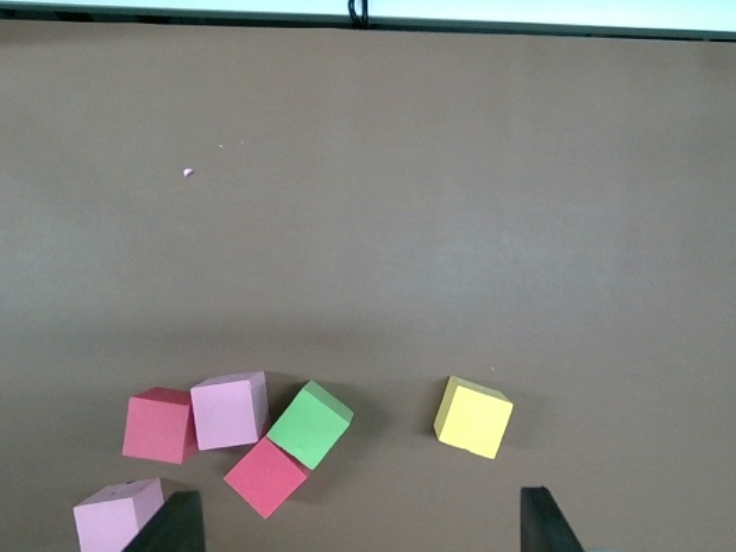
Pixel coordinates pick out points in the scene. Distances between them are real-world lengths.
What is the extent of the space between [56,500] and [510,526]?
503 millimetres

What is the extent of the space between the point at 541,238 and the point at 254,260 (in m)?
0.312

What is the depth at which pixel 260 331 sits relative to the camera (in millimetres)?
595

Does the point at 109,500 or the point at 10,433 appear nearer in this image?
the point at 109,500

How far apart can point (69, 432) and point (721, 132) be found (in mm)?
787

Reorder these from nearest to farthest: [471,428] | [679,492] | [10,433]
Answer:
[471,428]
[679,492]
[10,433]

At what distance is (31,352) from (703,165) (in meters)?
0.764

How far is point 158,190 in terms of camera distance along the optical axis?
605 mm

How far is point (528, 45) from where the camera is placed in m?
0.584

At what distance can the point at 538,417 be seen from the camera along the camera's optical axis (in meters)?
0.574

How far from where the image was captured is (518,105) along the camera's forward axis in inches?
22.95

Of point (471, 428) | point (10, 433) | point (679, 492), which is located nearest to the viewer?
point (471, 428)

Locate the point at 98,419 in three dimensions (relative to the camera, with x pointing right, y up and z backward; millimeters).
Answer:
(-296, -159, -604)

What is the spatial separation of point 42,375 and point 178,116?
321mm

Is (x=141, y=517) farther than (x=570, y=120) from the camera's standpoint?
No

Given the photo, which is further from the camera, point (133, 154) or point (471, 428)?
point (133, 154)

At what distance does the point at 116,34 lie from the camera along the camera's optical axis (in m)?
0.611

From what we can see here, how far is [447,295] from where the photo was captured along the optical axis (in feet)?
1.912

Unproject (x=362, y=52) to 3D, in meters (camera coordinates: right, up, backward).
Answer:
(-0.005, 0.241, -0.594)

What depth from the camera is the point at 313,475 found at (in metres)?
0.588

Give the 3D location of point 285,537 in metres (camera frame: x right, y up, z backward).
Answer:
(-0.091, -0.288, -0.588)

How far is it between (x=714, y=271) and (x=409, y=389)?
0.356 m

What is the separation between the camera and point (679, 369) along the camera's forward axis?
1.854 feet
